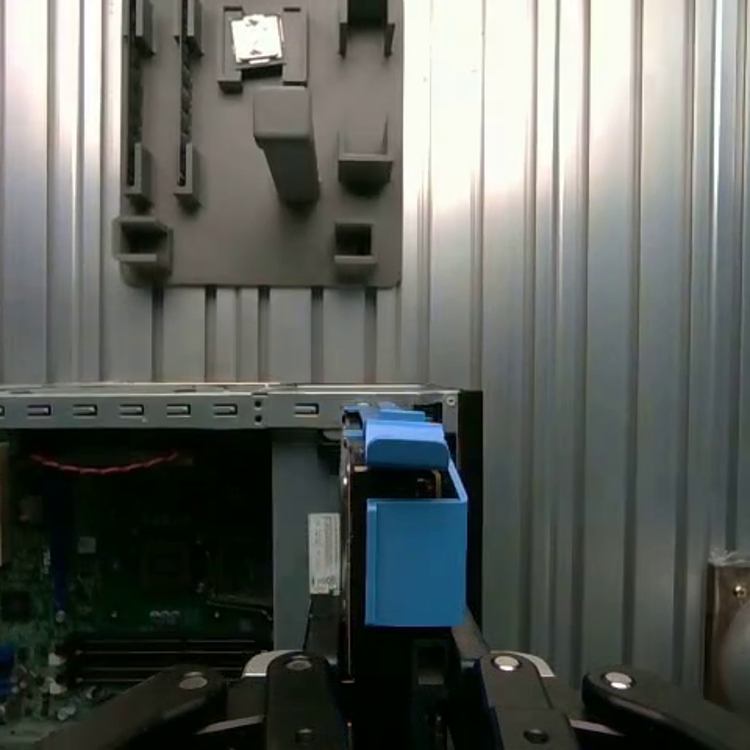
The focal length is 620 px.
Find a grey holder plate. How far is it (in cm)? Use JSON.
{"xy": [203, 219], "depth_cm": 45.4}
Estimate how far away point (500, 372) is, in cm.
46.5
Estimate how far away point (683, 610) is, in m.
0.468
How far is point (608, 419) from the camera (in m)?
0.466
